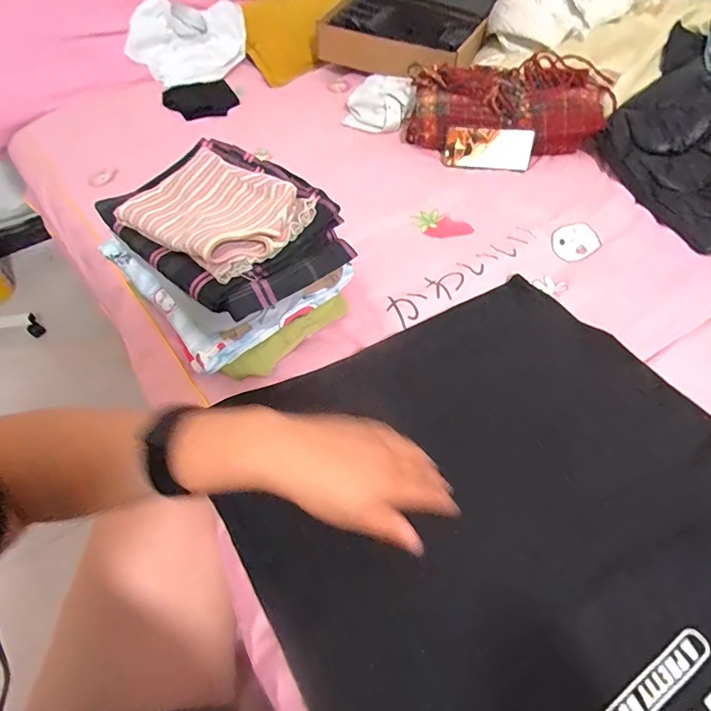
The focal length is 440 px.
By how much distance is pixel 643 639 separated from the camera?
0.345m

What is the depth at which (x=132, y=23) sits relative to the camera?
3.309ft

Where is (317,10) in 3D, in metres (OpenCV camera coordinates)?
(-0.103, -0.931, 1.175)

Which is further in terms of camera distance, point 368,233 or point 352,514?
point 368,233

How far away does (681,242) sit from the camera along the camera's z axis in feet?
2.130

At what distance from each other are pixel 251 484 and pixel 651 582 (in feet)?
1.136

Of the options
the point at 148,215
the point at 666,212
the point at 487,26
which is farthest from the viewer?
the point at 487,26

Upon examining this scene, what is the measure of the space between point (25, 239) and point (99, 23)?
0.890 meters

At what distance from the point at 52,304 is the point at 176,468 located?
1361 mm

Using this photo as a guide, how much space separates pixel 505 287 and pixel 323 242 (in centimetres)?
26.2

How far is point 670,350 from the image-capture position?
0.520 metres

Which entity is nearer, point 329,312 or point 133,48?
point 329,312

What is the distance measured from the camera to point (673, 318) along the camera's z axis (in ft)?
1.831

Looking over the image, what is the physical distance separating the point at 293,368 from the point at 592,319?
1.245ft

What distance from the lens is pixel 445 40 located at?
3.528ft

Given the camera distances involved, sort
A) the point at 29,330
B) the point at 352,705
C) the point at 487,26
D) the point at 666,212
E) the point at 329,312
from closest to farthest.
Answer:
the point at 352,705, the point at 329,312, the point at 666,212, the point at 487,26, the point at 29,330

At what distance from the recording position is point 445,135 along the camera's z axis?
0.826 meters

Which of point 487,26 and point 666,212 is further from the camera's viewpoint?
point 487,26

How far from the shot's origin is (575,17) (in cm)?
95.5

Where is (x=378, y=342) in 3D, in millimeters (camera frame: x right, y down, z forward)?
(29, -17, 553)

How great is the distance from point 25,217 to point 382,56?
124.3 cm

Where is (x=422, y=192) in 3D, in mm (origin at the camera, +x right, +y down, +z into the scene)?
(122, -295, 791)

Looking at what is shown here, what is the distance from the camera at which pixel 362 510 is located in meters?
0.313
